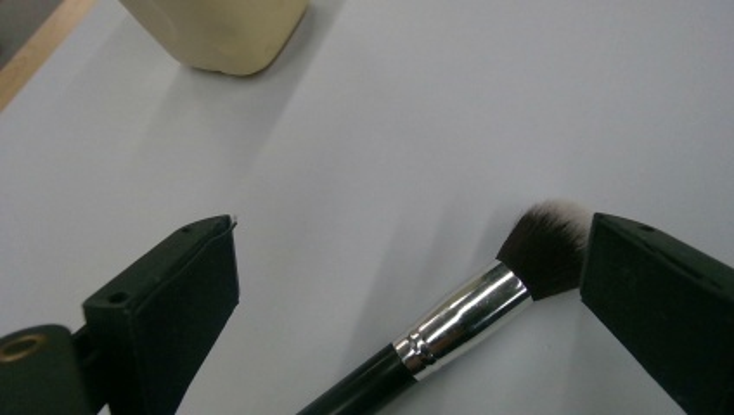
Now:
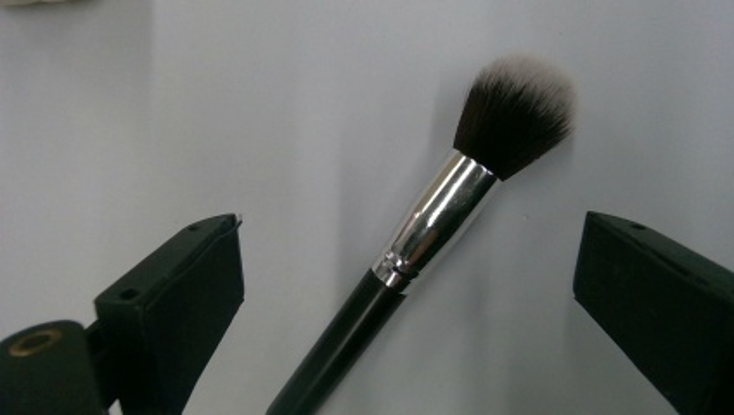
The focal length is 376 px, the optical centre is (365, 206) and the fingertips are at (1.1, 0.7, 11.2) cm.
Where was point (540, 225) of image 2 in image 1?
[561, 361]
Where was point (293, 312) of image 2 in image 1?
[298, 370]
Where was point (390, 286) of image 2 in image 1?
[405, 363]
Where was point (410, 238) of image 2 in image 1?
[437, 324]
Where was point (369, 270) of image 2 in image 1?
[389, 344]
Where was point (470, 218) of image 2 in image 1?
[496, 324]
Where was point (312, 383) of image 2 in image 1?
out of view
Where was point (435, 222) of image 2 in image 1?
[464, 314]
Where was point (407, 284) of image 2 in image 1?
[422, 369]
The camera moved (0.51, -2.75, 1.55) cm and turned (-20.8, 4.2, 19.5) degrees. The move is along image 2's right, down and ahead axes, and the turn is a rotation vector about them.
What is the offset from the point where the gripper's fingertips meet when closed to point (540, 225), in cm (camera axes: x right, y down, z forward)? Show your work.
In image 1: (561, 361)
Lens distortion: small
With the camera's turn undone = (561, 361) rotated by (20.8, -4.2, -19.5) degrees = (534, 154)
Disparity in y = 154 − 225 = -71 px
Pixels from centre = 154 − 206 = -52 px
Depth = (focal length × move down − pixels from centre × move ahead) ÷ disparity = (376 × (-2.75) − (-52) × 1.55) ÷ (-71) = (-1034 − (-80.6)) ÷ (-71) = -953.4 ÷ (-71) = 13.4 cm
Right of the camera = (x − centre x) × depth ÷ focal length = (540 − 365) × 13.4 ÷ 376 = 6.2 cm
Down from the camera = (y − centre y) × depth ÷ focal length = (225 − 206) × 13.4 ÷ 376 = 0.7 cm
From the fingertips = (right, down, depth) − fingertips = (6.2, 0.7, 13.4) − (1.1, 0.7, 11.2) = (5.1, 0.0, 2.2) cm
Is that point where the fingertips would close? no
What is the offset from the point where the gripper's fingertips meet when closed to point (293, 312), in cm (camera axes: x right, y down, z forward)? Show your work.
In image 1: (298, 370)
Lens distortion: small
With the camera's turn undone = (298, 370) rotated by (20.8, -4.2, -19.5) degrees = (309, 243)
Disparity in y = 243 − 312 = -69 px
Pixels from centre = 243 − 206 = 37 px
Depth = (focal length × move down − pixels from centre × move ahead) ÷ disparity = (376 × (-2.75) − 37 × 1.55) ÷ (-69) = (-1034 − 57.35) ÷ (-69) = -1091.35 ÷ (-69) = 15.8 cm
Right of the camera = (x − centre x) × depth ÷ focal length = (293 − 365) × 15.8 ÷ 376 = -3.0 cm
Down from the camera = (y − centre y) × depth ÷ focal length = (312 − 206) × 15.8 ÷ 376 = 4.5 cm
From the fingertips = (right, down, depth) − fingertips = (-3.0, 4.5, 15.8) − (1.1, 0.7, 11.2) = (-4.1, 3.8, 4.6) cm
Is that point where the fingertips would close? no
